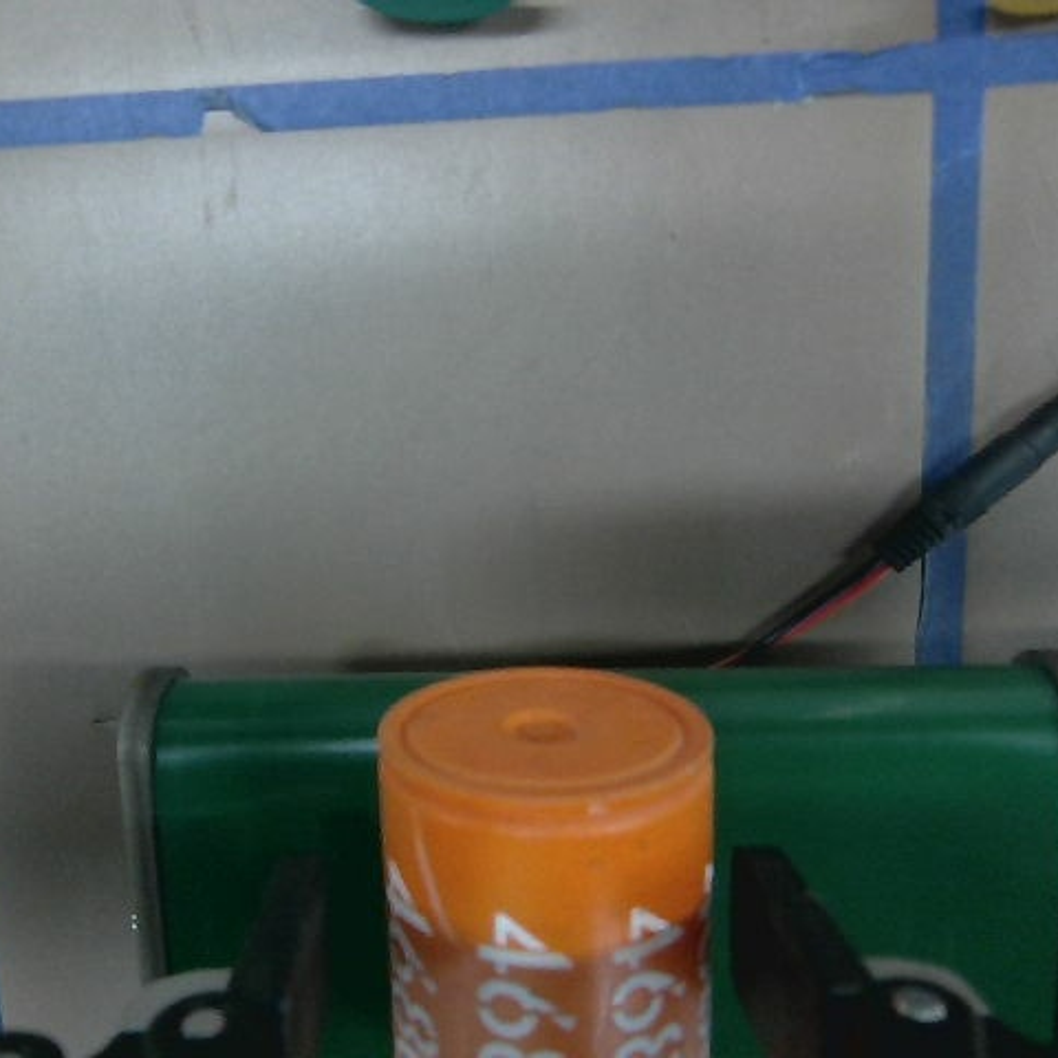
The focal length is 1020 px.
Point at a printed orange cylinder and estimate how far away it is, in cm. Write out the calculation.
Position in the image: (543, 792)
Opposite edges: (384, 862), (710, 862)
Apparent size = 710 - 384 = 326 px
Real size: about 4.3 cm
Depth = focal length * real size / apparent size = 1020 * 4.3 / 326 = 13.5 cm
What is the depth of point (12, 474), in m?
0.244
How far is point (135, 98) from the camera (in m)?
0.226
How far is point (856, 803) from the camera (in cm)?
16.7
